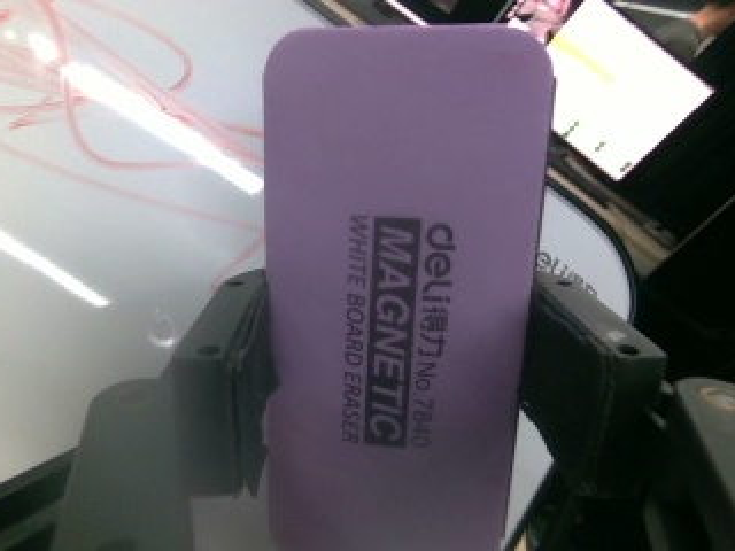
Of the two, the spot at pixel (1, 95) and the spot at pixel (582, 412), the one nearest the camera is the spot at pixel (582, 412).
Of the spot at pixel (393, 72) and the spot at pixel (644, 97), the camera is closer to the spot at pixel (393, 72).
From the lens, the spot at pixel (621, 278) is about 6.2 inches away.
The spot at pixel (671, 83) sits 52.2 inches from the camera.
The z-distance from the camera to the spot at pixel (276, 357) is 3.6 inches.
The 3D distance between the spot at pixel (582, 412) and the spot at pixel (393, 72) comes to 2.4 inches.
